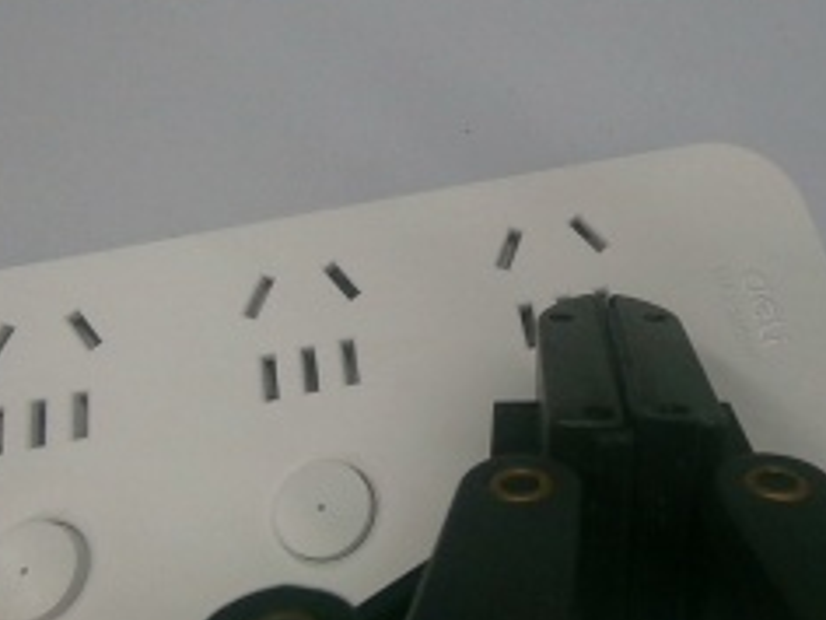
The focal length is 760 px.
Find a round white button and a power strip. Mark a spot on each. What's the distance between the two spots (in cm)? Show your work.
Round white button: at (323, 502), depth ≈ 11.1 cm
Power strip: at (106, 439), depth ≈ 11.5 cm
Difference across the image ≈ 3.5 cm
Depth difference = 11.5 − 11.1 = 0.4 cm
Total distance = √(difference across the image² + depth difference²) = √(3.5² + 0.4²) = 3.5 cm
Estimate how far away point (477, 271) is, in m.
0.126
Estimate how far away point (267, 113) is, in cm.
17.4
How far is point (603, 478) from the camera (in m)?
0.071
